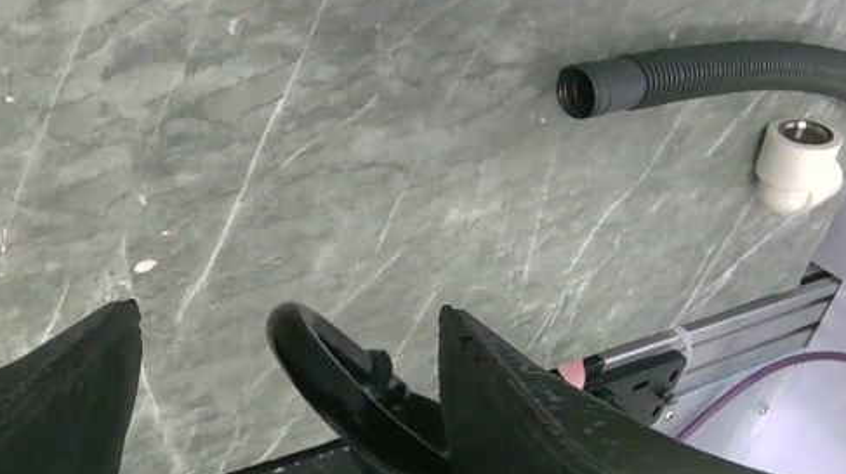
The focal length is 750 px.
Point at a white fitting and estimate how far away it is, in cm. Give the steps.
Location: (796, 158)
Edges: (799, 118), (799, 210)
Apparent size = 210 − 118 = 92 px
Physical size ≈ 5.4 cm
Depth = focal length × physical size / apparent size = 750 × 5.4 / 92 = 44.0 cm
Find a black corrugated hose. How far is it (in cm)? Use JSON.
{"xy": [746, 75], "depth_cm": 36.5}
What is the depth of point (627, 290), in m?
0.46
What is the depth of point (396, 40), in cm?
28.2
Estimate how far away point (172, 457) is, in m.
0.35
